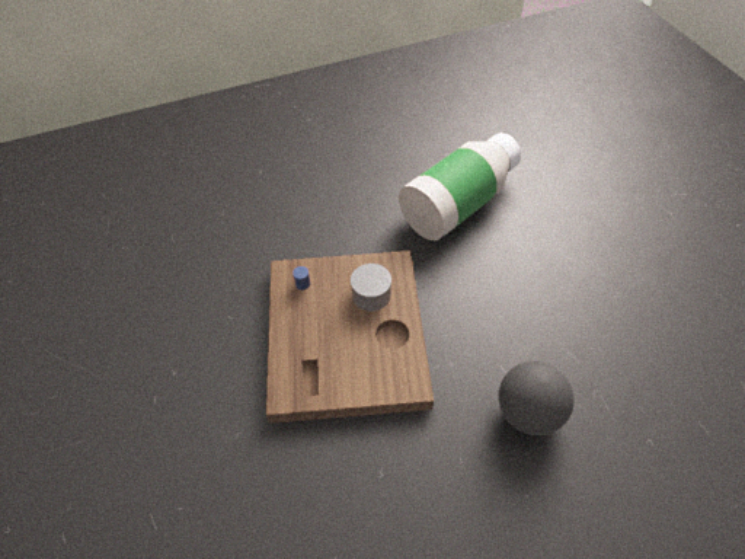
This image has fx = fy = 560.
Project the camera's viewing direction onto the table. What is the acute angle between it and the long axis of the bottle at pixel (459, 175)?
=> Around 48 degrees
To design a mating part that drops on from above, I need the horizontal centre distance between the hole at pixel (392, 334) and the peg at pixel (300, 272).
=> Around 7.4 cm
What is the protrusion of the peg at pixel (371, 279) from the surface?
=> Around 1.8 cm
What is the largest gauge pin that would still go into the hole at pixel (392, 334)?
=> Around 2.2 cm
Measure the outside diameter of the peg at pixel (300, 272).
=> Around 1.1 cm
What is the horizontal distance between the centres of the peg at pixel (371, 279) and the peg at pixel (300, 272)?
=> Around 4.9 cm
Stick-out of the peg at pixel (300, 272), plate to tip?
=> Around 1.4 cm
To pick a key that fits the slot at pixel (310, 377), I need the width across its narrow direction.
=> Around 1.1 cm
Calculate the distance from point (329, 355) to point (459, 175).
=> Around 16.0 cm
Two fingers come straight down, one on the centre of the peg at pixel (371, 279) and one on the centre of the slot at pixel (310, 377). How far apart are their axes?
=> Around 7.3 cm
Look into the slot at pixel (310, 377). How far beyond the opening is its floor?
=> Around 0.6 cm
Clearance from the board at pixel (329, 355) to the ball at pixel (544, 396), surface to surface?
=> Around 3.8 cm
